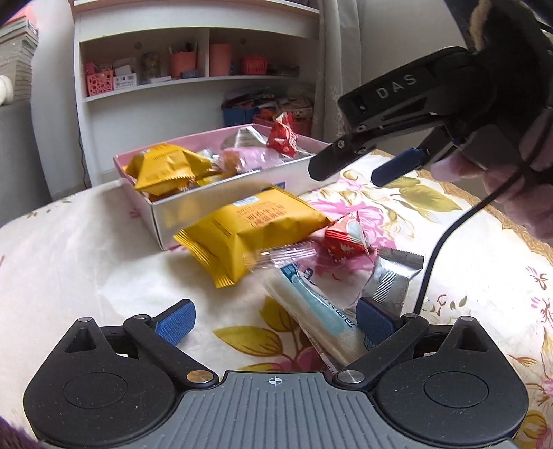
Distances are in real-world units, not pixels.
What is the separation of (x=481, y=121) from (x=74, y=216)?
399 millimetres

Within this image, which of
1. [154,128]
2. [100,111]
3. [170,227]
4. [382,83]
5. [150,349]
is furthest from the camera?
[154,128]

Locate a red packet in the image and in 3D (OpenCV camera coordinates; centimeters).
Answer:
(346, 240), at (4.9, 0.1, 17.8)

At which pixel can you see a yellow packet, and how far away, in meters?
(249, 227), 0.176 meters

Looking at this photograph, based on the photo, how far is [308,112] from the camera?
3.041 ft

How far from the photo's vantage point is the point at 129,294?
16.8 cm

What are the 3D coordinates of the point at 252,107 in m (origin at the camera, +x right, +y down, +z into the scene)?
(-0.108, -0.573, 1.011)

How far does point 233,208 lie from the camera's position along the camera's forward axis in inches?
7.46

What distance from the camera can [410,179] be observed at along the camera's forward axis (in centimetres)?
38.1

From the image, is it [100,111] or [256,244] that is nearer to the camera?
[256,244]

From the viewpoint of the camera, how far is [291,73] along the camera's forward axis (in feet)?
3.399

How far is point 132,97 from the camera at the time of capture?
2.773 feet

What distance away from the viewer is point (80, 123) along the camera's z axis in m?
0.499

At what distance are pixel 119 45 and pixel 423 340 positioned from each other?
1204 millimetres

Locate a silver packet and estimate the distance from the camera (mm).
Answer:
(392, 283), 131 mm

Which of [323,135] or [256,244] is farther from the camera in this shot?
[323,135]

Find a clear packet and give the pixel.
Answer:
(303, 296)

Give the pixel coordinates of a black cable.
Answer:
(440, 243)

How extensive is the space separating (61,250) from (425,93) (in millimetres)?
321

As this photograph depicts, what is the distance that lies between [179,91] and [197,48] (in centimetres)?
22.6

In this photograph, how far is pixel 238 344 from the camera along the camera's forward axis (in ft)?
0.476

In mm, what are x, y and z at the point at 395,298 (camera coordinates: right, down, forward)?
(65, 32, 128)
